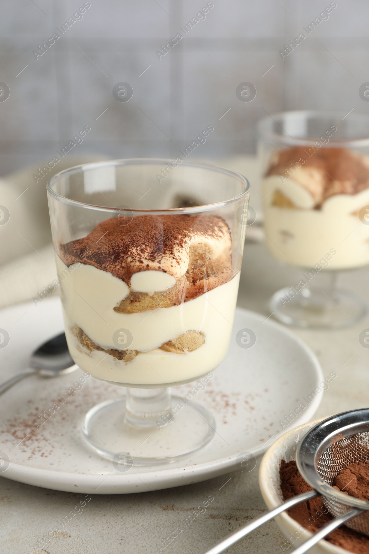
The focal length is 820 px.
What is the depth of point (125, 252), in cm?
31.7
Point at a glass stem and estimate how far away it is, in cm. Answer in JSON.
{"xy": [148, 407], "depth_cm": 37.5}
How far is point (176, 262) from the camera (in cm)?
32.0
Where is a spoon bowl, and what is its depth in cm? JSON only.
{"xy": [52, 358], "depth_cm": 42.2}
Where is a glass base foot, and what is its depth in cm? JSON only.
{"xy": [147, 439], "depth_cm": 36.4}
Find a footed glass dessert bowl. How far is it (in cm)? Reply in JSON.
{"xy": [147, 293], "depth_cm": 32.2}
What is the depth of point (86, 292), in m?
0.330
